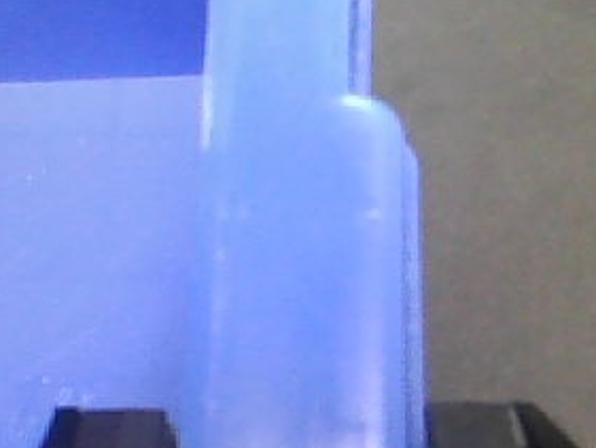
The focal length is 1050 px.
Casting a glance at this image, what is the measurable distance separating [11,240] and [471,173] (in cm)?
29.0

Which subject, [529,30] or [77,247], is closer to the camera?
[77,247]

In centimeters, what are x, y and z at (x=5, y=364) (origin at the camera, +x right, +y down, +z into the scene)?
(-7.9, 3.8, 28.7)

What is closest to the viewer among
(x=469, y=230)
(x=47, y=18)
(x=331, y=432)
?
(x=331, y=432)

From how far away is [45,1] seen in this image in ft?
0.930

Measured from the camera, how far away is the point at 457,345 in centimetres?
48.0

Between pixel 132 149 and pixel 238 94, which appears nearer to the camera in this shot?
pixel 238 94

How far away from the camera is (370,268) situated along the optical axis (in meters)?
0.104

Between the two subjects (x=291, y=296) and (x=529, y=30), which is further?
(x=529, y=30)

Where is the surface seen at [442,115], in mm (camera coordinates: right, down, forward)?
(75, -57, 549)

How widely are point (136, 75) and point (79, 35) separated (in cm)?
2.7

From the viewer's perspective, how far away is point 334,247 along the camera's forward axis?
10.5 centimetres

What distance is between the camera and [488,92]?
21.95 inches

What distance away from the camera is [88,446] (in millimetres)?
104

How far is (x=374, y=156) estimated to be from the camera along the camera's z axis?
0.353 feet

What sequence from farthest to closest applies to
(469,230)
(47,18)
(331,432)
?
(469,230)
(47,18)
(331,432)

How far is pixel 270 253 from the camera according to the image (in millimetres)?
104

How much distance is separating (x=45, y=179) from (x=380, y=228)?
21.9 centimetres

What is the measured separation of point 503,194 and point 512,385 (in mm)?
104

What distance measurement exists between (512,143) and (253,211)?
1.488ft

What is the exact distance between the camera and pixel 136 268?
0.973 feet

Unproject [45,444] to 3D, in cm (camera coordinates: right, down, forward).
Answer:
(-2.5, 2.2, 10.6)

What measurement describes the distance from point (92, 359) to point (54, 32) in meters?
0.092
